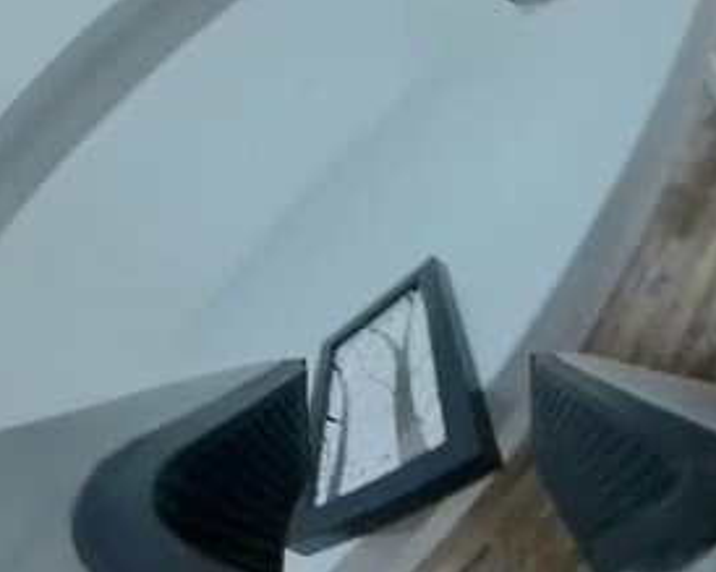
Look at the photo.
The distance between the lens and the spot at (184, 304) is 108.3 cm.
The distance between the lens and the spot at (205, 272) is 107.4 cm.
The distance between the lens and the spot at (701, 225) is 84.5 cm.
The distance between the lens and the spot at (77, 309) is 101.9 cm.
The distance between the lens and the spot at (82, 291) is 100.9 cm.
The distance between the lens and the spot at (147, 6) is 82.4 cm.
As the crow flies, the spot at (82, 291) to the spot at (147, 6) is 78.1 cm.
